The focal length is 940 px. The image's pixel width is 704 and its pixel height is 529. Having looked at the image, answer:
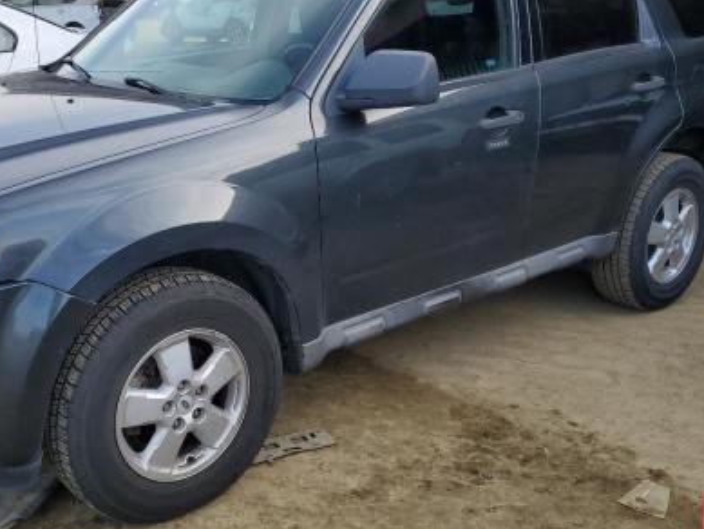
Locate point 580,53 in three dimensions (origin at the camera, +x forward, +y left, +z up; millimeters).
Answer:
(3986, -949, 883)

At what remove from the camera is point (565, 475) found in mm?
3236

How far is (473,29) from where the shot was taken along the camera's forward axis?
3603mm

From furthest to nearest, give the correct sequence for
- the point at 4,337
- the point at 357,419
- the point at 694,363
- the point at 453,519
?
the point at 694,363, the point at 357,419, the point at 453,519, the point at 4,337

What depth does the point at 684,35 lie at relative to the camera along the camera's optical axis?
4.53m

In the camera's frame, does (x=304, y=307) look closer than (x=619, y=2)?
Yes

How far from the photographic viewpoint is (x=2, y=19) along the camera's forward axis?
5.93 metres

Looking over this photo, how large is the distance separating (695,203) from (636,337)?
0.81m

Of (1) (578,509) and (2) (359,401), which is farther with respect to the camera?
(2) (359,401)

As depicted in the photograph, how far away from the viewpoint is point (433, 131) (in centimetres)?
334

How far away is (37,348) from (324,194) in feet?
3.51

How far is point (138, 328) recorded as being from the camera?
256 cm

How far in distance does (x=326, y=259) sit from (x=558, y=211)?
132cm

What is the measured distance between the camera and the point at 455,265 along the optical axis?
11.8 feet

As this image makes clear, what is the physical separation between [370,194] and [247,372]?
738 mm

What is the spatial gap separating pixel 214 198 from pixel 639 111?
2327 mm

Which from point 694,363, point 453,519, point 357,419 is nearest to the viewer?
point 453,519

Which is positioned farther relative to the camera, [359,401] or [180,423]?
[359,401]

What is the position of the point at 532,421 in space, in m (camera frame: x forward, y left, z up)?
(3.62, -0.67, -0.59)

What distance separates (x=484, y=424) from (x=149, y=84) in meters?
1.75

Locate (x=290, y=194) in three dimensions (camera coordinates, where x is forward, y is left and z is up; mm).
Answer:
(2924, 193, 218)

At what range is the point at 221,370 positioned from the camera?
2.81 meters

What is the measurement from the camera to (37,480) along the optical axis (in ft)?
8.40
